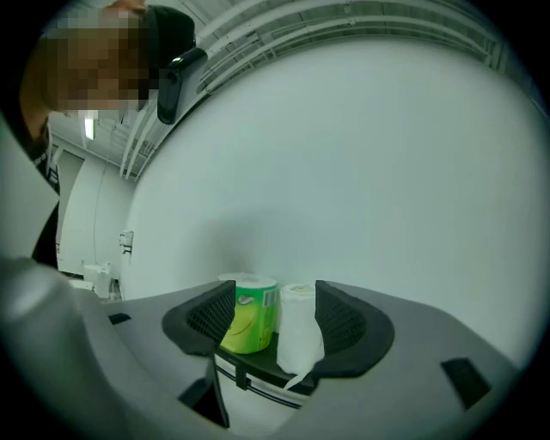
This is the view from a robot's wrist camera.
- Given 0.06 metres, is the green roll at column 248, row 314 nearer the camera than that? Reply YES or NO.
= NO
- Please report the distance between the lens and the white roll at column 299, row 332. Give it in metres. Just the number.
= 0.171
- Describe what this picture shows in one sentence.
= A fisheye view past a gripper's dark, ridged fingers shows a green-wrapped roll and a white roll near a plain pale wall, with a person in a dark cap at the upper left.
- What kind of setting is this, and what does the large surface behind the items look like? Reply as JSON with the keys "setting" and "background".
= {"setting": "indoors", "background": "plain, pale and smooth"}
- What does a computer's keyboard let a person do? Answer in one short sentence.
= It lets a person type text and commands into the computer.
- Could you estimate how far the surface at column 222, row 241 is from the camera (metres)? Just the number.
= 0.296
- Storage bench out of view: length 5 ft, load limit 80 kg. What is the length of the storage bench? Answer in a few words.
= 5 ft
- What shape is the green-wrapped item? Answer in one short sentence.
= It is roughly cylindrical.
